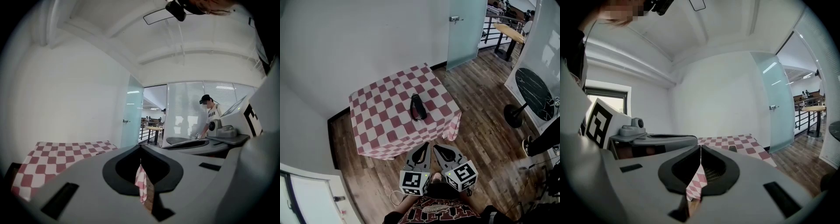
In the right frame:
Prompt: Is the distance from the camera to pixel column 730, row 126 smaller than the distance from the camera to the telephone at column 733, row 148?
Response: No

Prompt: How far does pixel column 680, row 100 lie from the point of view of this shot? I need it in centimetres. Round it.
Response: 167 centimetres from the camera.

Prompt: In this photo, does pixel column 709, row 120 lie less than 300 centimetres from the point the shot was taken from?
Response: Yes

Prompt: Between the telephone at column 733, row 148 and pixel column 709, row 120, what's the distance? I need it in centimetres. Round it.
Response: The distance is about 104 centimetres.

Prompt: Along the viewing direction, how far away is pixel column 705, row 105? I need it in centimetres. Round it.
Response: The camera is 146 centimetres from pixel column 705, row 105.

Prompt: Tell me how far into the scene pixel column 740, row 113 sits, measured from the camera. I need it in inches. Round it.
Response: Around 49 inches.

